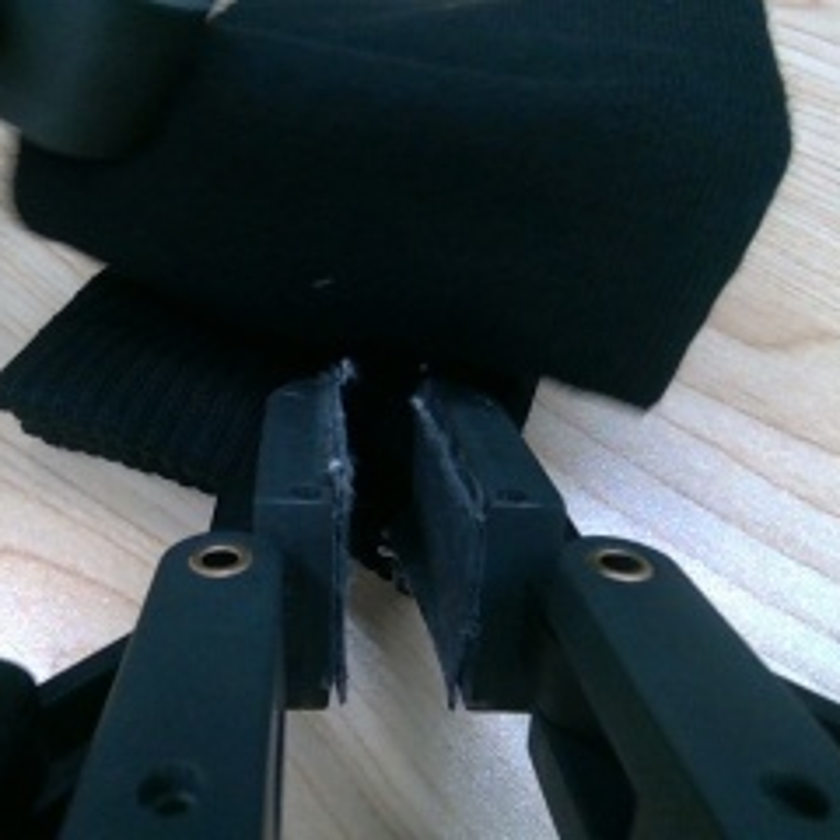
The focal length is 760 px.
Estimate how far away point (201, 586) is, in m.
0.06
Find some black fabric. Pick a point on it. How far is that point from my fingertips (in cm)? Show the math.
Where the fingertips would meet: at (373, 463), depth ~ 11.2 cm
Black fabric: at (446, 183), depth ~ 8.6 cm
Ahead = object depth - fingertip depth = 8.6 - 11.2 = -2.6 cm
Right of the fingertips ~ 0.6 cm
Down from the fingertips ~ -3.3 cm
Straight-line distance = sqrt(ahead**2 + right**2 + down**2) = sqrt((-2.6)**2 + 0.6**2 + (-3.3)**2) = 4.2 cm
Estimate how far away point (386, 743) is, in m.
0.10
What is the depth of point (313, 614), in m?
0.07
